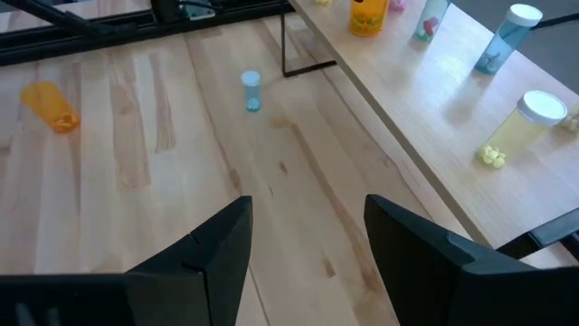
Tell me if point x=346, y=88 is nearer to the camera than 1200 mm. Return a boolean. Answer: True
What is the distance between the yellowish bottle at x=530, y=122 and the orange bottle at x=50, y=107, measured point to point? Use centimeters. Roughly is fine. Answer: 54
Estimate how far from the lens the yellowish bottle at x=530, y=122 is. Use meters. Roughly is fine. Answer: 0.19
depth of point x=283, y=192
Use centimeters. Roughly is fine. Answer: 38
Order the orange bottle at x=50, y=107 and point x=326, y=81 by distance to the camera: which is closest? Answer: orange bottle at x=50, y=107
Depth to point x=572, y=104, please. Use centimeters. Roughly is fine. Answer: 28
